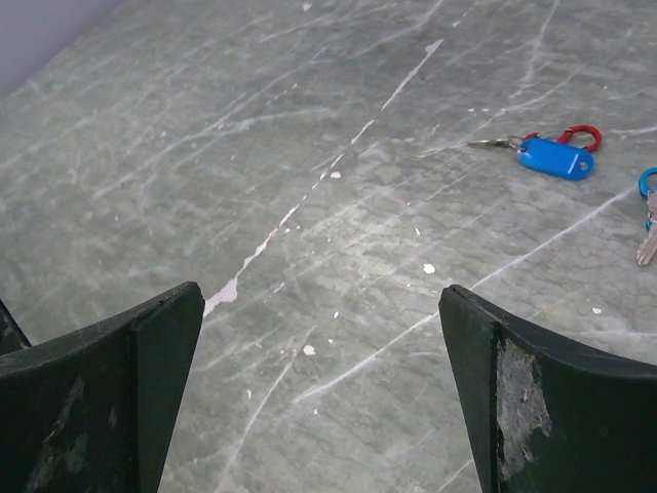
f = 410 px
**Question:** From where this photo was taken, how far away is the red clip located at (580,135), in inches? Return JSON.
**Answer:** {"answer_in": 11.3}

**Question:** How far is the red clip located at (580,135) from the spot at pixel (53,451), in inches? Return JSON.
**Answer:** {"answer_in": 13.1}

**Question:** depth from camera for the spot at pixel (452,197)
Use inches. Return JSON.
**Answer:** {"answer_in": 11.4}

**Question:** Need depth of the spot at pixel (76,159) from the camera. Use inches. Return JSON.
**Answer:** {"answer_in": 17.0}

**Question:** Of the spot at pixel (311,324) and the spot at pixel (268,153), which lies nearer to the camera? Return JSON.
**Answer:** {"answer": "spot at pixel (311,324)"}

